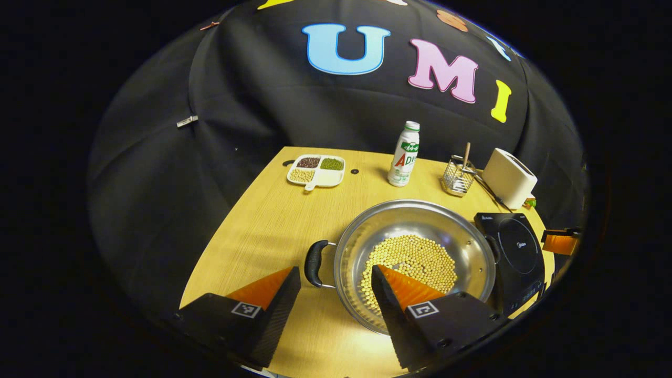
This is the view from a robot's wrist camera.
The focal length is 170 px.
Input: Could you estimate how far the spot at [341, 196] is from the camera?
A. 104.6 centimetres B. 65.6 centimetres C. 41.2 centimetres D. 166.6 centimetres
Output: C.
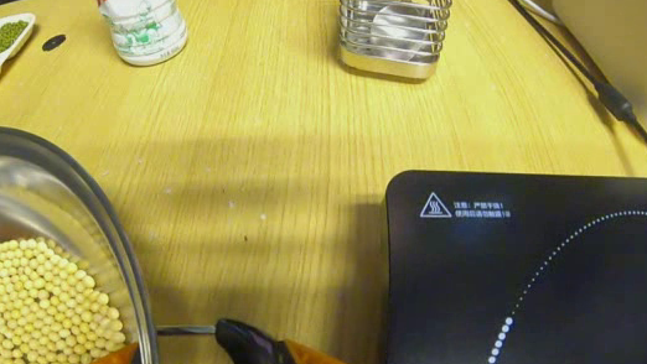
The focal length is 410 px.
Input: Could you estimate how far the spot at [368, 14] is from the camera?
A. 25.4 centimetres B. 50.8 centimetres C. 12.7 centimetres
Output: A.
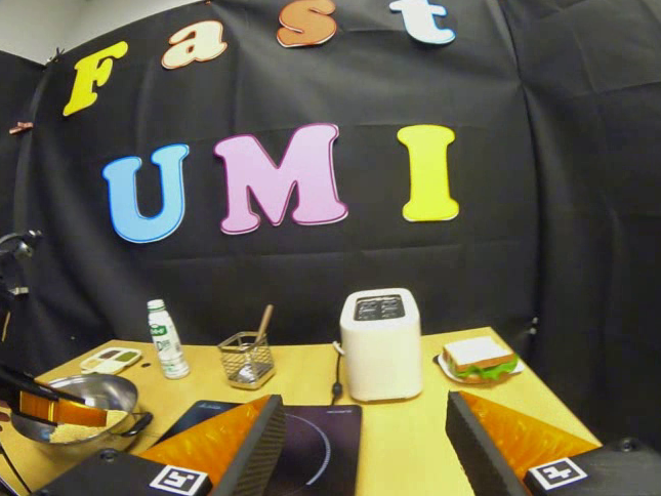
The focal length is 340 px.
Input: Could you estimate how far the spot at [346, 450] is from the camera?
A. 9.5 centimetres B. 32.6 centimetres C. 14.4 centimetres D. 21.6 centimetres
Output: B.
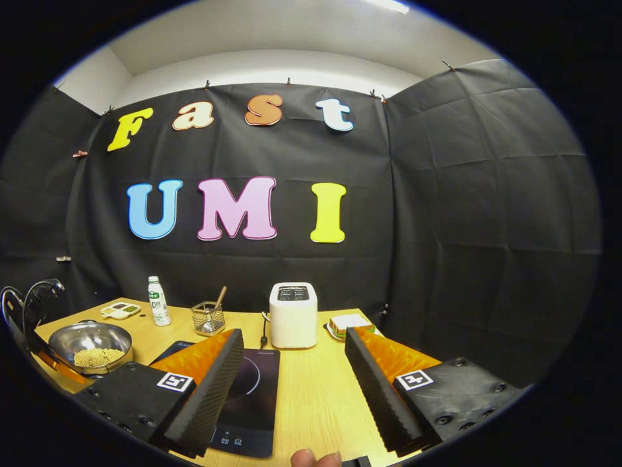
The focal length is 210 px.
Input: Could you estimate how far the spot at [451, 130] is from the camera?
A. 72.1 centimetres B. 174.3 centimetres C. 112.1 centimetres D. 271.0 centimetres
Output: A.
